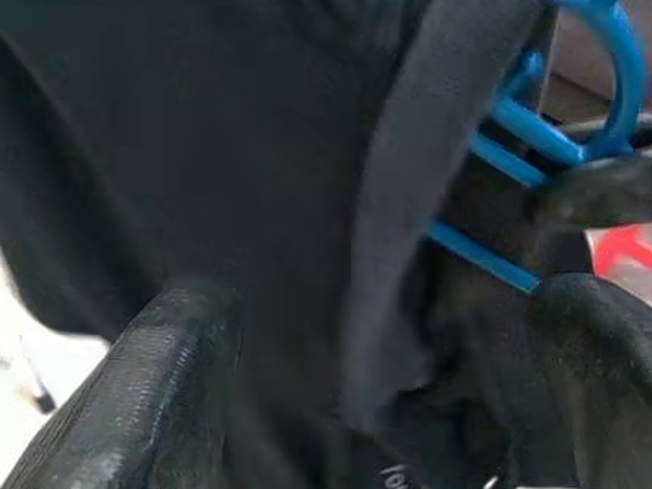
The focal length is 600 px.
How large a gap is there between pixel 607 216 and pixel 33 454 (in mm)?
151

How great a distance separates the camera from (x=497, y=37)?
0.128m

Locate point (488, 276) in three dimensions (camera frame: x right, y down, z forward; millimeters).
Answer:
(54, 11, 195)

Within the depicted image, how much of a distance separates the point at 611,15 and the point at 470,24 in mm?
35

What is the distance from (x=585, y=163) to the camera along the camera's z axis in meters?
0.160

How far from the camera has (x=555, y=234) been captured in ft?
0.595

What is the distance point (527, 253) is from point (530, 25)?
0.079 meters

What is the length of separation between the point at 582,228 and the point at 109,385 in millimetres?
143

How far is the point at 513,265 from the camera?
0.187 metres

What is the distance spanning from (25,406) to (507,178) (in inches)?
37.66

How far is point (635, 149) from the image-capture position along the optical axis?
0.538ft

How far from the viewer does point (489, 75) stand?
0.436 feet

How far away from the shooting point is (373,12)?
0.136 meters

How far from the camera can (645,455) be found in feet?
0.209

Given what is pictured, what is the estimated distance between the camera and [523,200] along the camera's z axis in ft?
0.567

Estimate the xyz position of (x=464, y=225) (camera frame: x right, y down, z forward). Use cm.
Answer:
(4.3, -0.6, 18.4)

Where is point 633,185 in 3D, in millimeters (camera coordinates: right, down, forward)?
(83, -16, 156)
